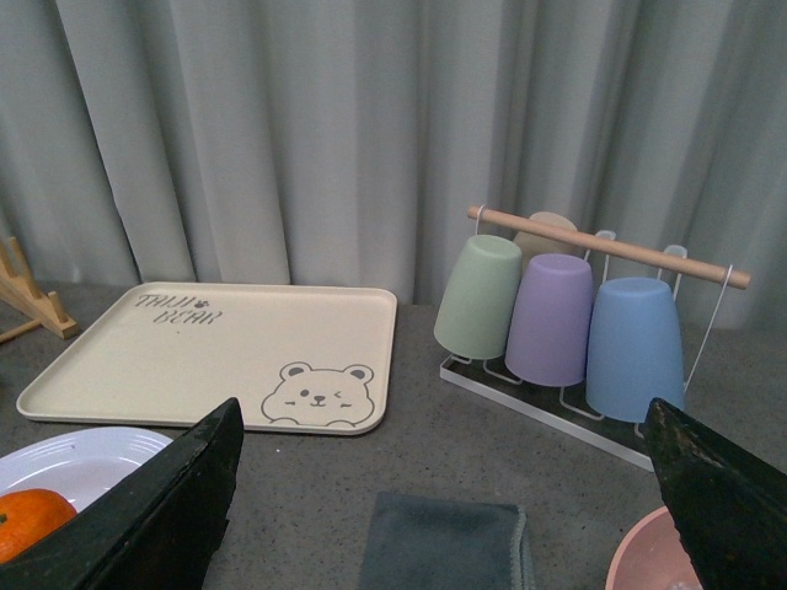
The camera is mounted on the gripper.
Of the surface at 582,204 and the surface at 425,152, the surface at 582,204 is lower.
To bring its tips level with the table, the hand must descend 28.0 cm.
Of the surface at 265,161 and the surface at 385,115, the surface at 265,161 is lower.
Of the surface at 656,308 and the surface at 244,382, the surface at 244,382 is lower.
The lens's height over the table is 35.0 cm.
